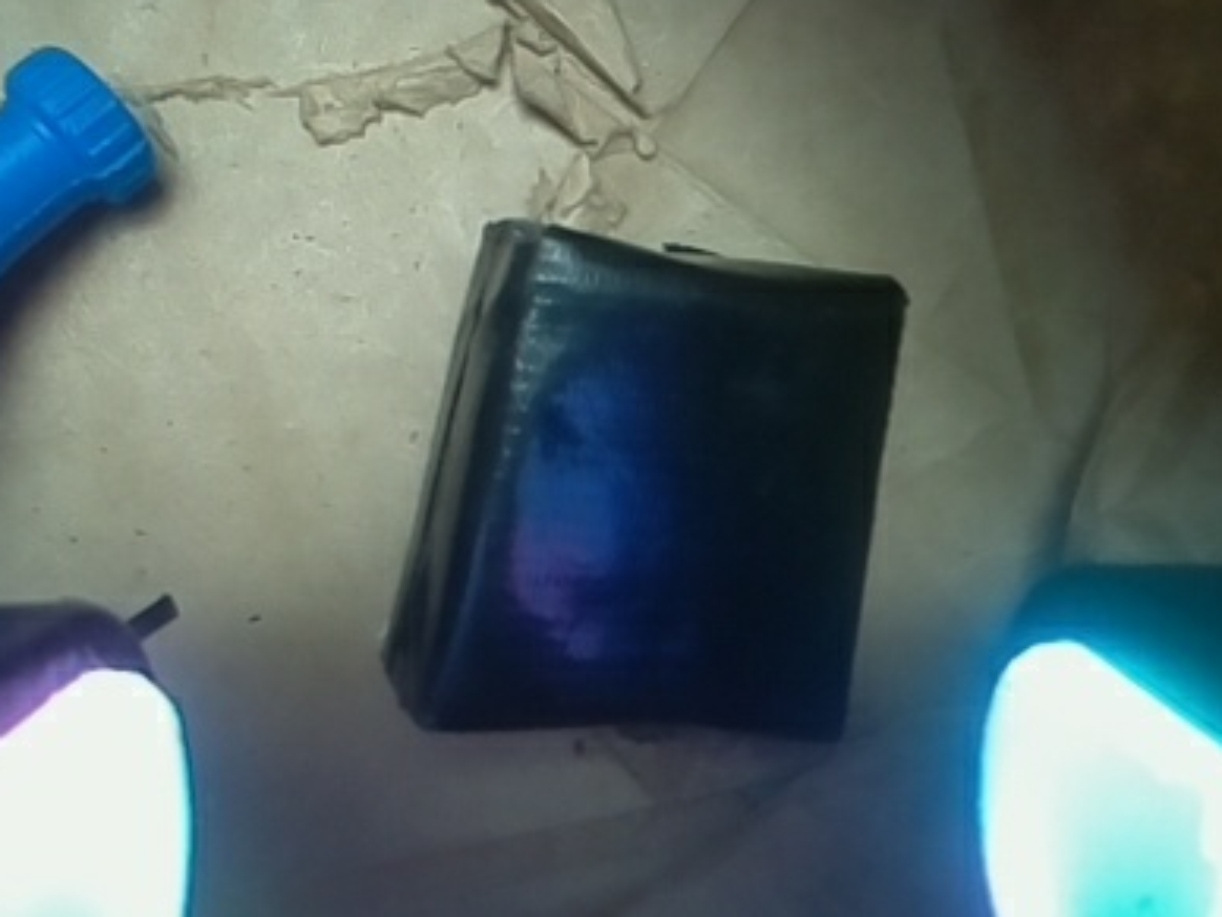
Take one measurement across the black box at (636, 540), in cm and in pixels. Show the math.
Real span ~ 4.3 cm
Edges: (608, 722), (681, 252)
Span in pixels = sqrt((681 - 608)**2 + (722 - 252)**2) = 476 px
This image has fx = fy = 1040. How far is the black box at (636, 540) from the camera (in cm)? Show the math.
Distance = focal length * real span / span in pixels = 1040 * 4.3 / 476 = 9.4 cm
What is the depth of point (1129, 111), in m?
0.117
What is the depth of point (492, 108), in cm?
12.2
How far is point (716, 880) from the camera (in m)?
0.118
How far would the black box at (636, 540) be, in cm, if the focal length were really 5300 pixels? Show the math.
Distance = focal length * real span / span in pixels = 5300 * 4.3 / 476 = 47.9 cm
